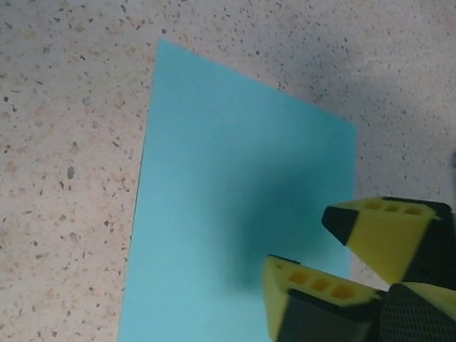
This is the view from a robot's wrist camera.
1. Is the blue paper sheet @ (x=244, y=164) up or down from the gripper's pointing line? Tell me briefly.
The gripper should go down.
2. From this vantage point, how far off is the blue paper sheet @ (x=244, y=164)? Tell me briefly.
The camera is 25.4 cm from the blue paper sheet @ (x=244, y=164).
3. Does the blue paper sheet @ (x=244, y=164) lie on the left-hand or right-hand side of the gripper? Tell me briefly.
Hmm, right.
